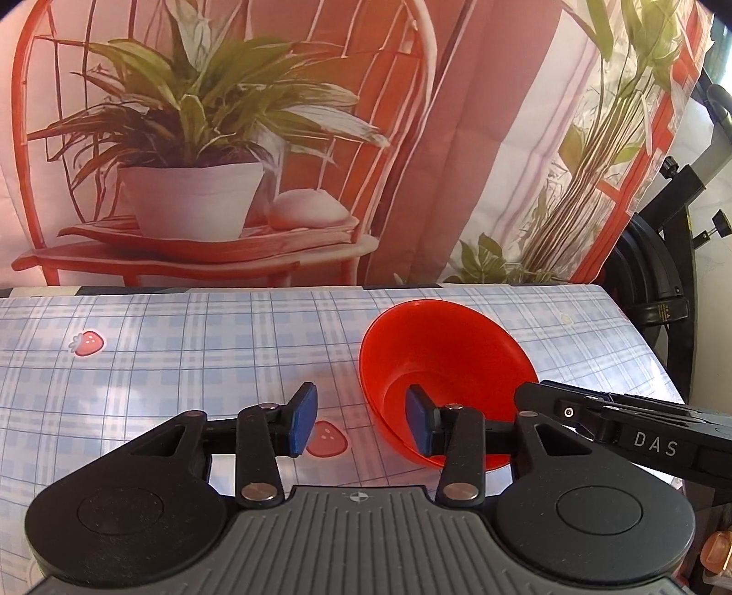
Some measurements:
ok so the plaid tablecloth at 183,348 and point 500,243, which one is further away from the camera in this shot Point 500,243
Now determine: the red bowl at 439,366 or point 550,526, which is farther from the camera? The red bowl at 439,366
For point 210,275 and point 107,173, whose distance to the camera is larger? Point 210,275
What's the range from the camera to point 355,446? 19.6 cm
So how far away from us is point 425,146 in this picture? 32.8 cm
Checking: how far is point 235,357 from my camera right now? 22.1 cm
